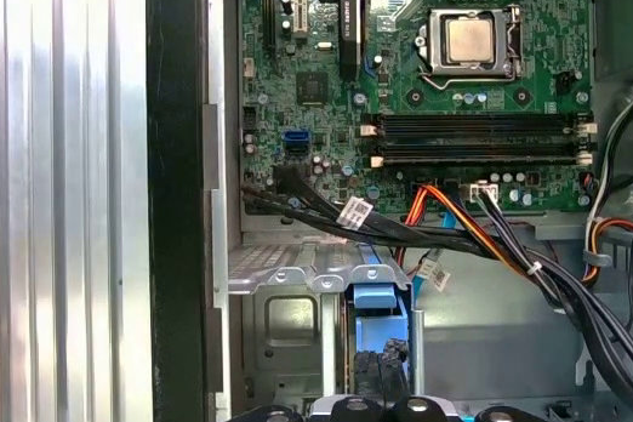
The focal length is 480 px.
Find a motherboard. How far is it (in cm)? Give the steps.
Position in the image: (415, 17)
Endpoints: (243, 50), (589, 50)
Span in pixels = 589 - 243 = 346 px
Actual span: about 24.5 cm
Depth = focal length * actual span / span in pixels = 480 * 24.5 / 346 = 34.0 cm
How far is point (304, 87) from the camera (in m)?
0.33
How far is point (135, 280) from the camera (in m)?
0.34
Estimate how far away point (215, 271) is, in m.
0.18
